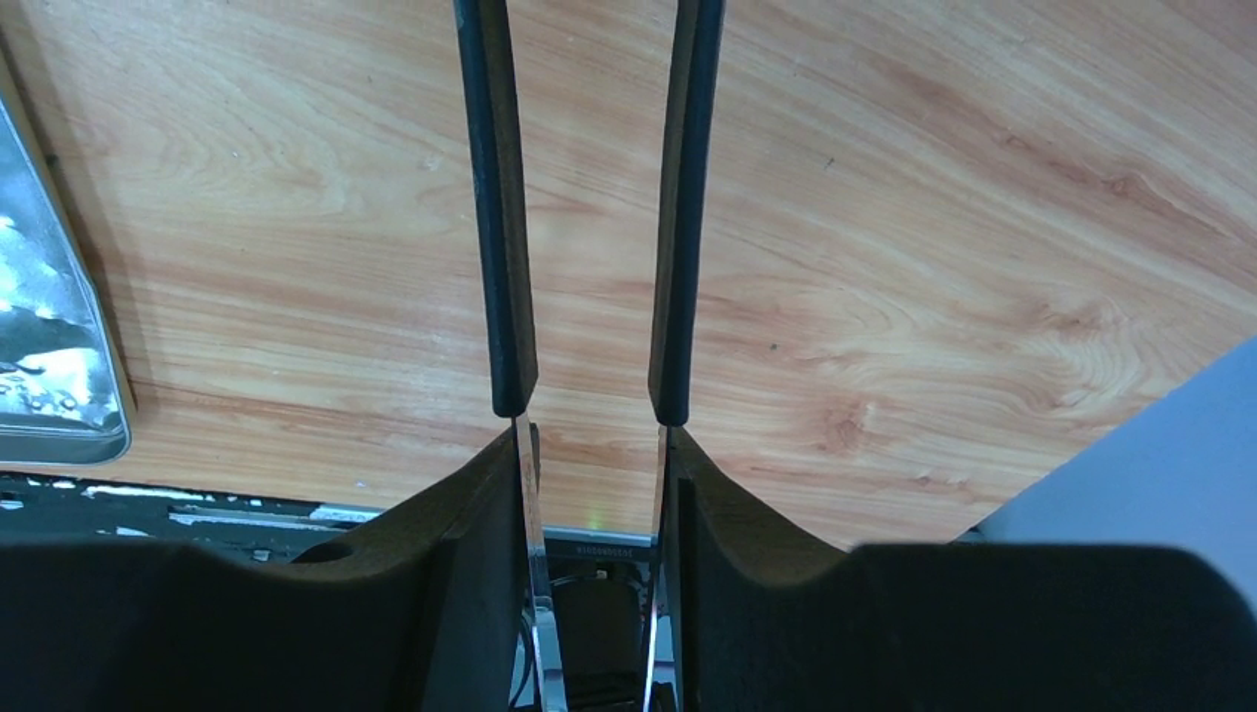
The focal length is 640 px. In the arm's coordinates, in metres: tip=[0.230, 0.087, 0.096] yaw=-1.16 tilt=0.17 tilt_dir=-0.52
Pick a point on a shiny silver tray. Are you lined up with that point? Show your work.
Shiny silver tray: at (62, 381)
Going straight down, the gripper lands at: (570, 240)
Error right in the picture ≈ -0.179 m
Error up in the picture ≈ -0.040 m
Picture right, in the arm's axes = (cos(yaw), sin(yaw)) = (cos(-1.16), sin(-1.16)) = (0.399, -0.917)
Picture up, in the arm's axes = (-sin(yaw), cos(yaw)) = (0.917, 0.399)
Move = error right · picture right + error up · picture up = -0.179 · (0.399, -0.917) + (-0.040) · (0.917, 0.399) = (-0.108, 0.148) m
Target = tip + move = (0.230, 0.087) + (-0.108, 0.148) = (0.122, 0.235) m
Distance to move = √((-0.108)² + 0.148²) = 0.183 m
Lined up (within 0.02 m)? 0.183 ≥ 0.02, so no
